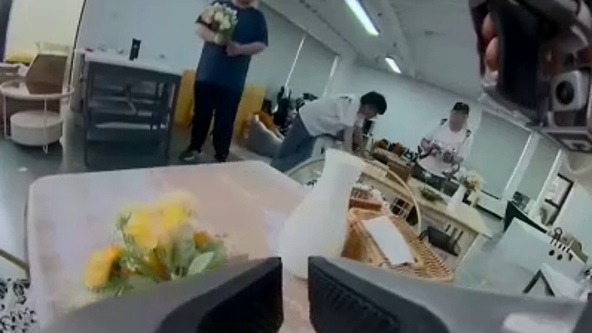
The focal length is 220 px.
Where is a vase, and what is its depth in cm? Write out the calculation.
Pixel: (314, 229)
Edge pixels: (300, 205), (347, 226)
Span in pixels = sqrt((347 - 300)**2 + (226 - 205)**2) = 51 px
Actual span ~ 7.4 cm
Distance = focal length * actual span / span in pixels = 220 * 7.4 / 51 = 31.9 cm
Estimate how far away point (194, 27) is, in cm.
278.2
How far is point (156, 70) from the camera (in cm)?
142.9
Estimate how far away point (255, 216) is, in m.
0.459
